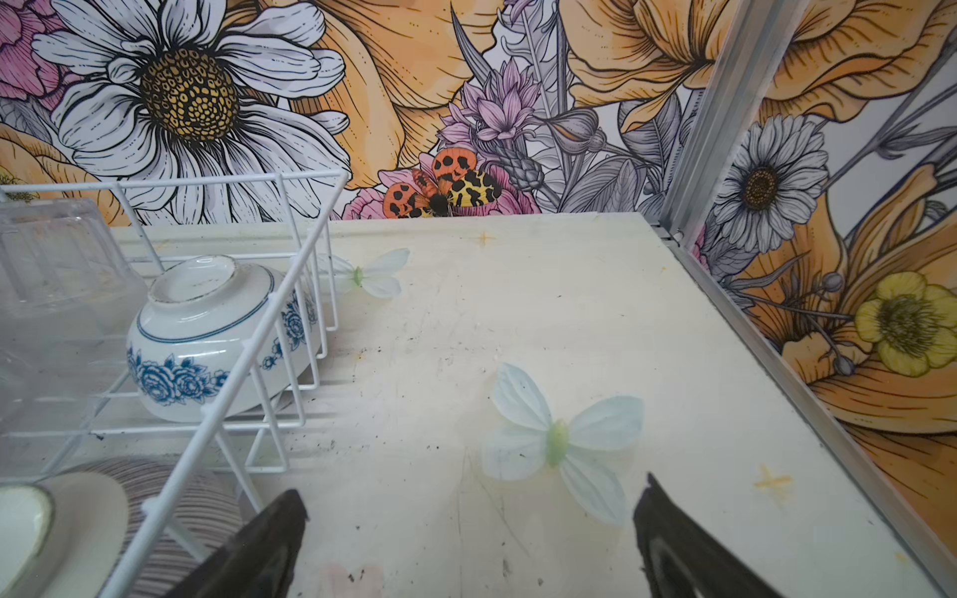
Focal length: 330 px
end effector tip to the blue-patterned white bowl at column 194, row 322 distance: 18.0 cm
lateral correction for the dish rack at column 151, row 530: 8.2 cm to the left
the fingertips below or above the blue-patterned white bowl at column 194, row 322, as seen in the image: below
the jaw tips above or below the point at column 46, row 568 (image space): above
